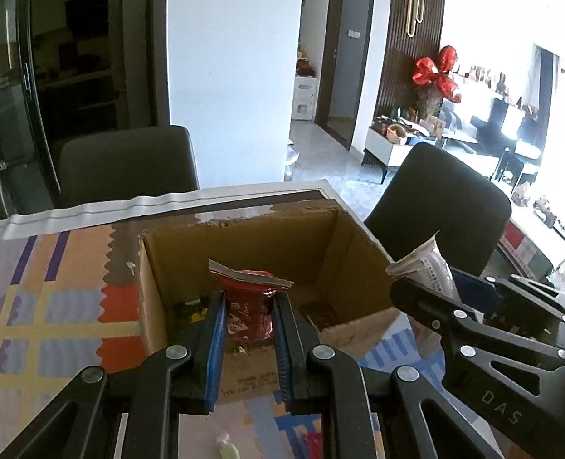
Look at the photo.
Looking through the camera, the table at (26, 329) is about 0.3 m away.
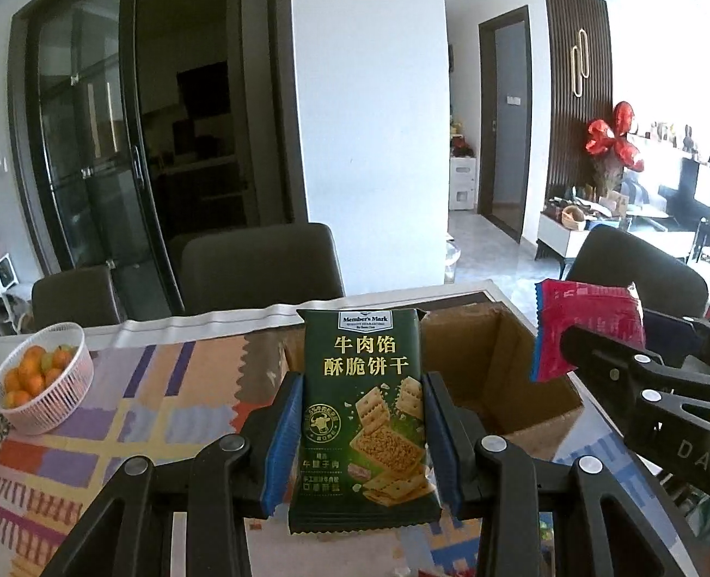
Looking through the camera, the patterned tablecloth at (110, 416) is about 0.4 m away.
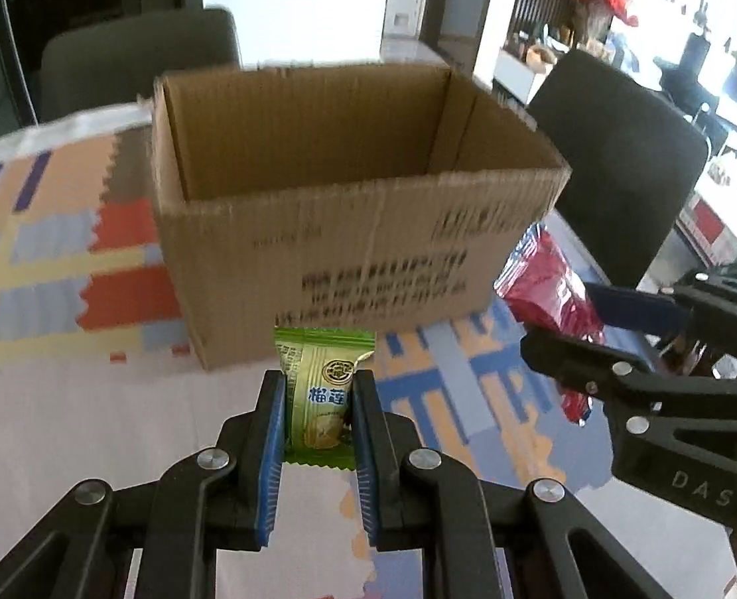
Looking through the camera, the small green snack packet at (323, 393) is about 0.1 m away.
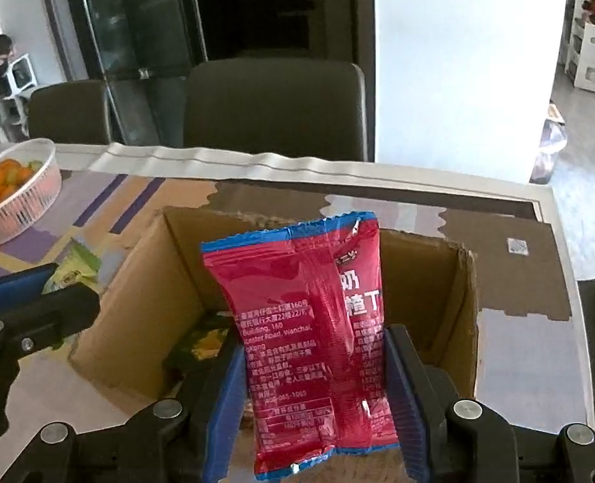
Looking through the camera, point (143, 347) is about 0.3 m away.
